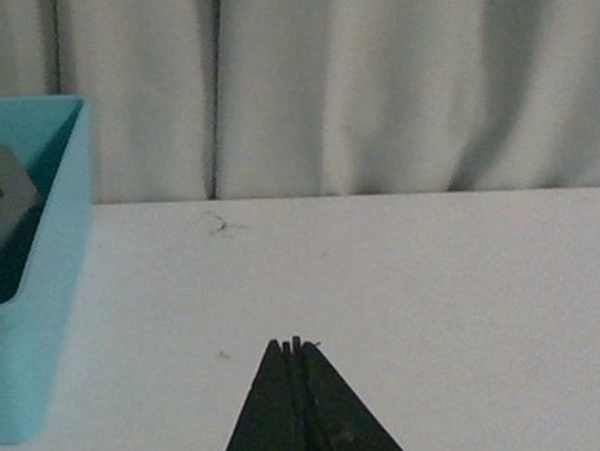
What's the z-distance of the spot at (381,262) from the camera? Roughly is fine. Spell it out.
Answer: fifty-six centimetres
The spot at (377,251) is how far from the camera? Roughly is fine. Spell it out.
Answer: fifty-seven centimetres
What is the distance between the camera and the spot at (232,134)? Roughly is fine. Spell it out.
Answer: fifty-eight centimetres
what is distance of the spot at (545,171) to the camera
Roughly is fine. Spell it out.
Answer: sixty-four centimetres
Report the depth value at the spot at (497,138). Roughly is fine. Spell it out.
Answer: sixty-one centimetres
How much distance separates the camera from the spot at (283,132)? Roughly is fine. Spell it out.
Answer: fifty-eight centimetres
I'd like the distance from the camera to the spot at (371,153). Roughly is fine. Spell it out.
Answer: sixty-one centimetres
